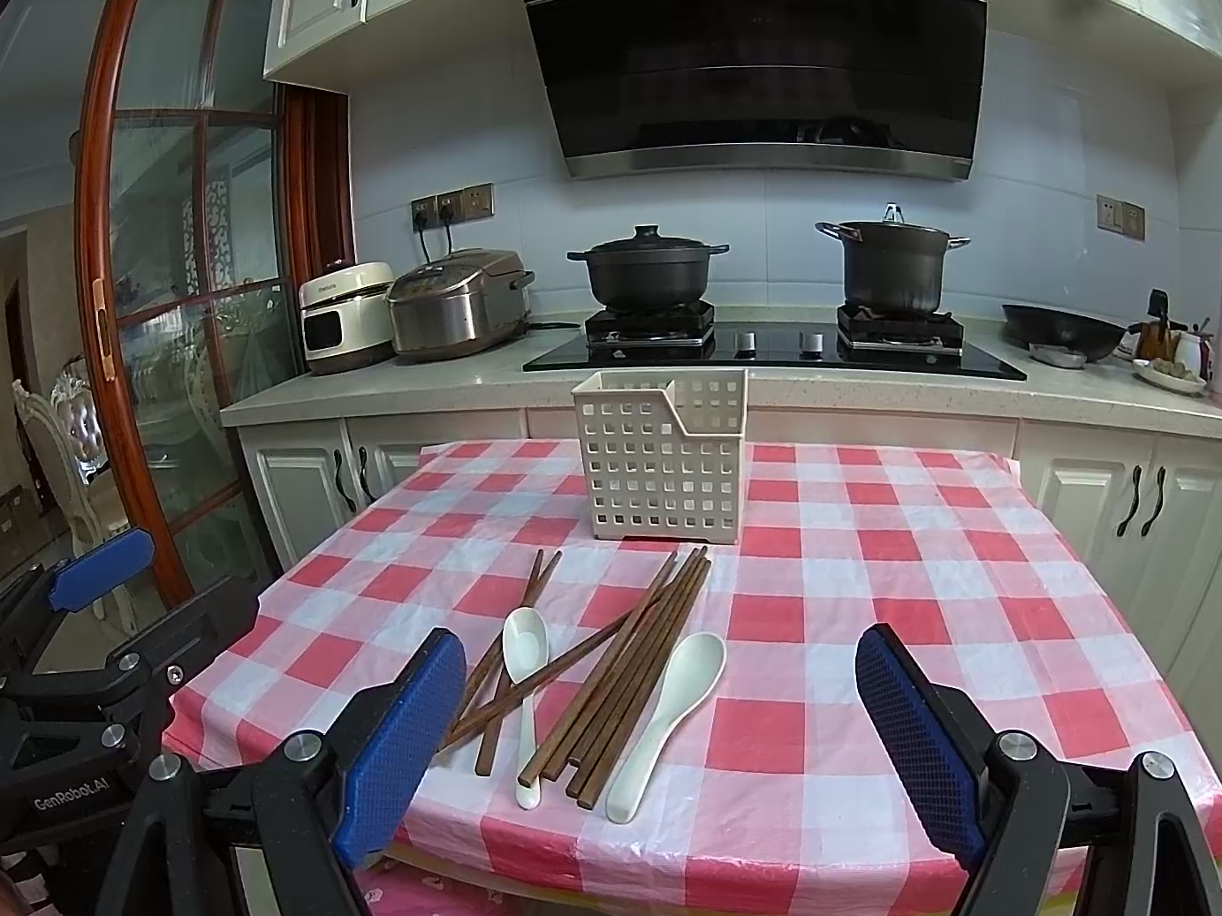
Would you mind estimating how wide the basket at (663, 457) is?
Probably around 14.3 centimeters.
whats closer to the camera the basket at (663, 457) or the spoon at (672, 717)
The closer one is the spoon.
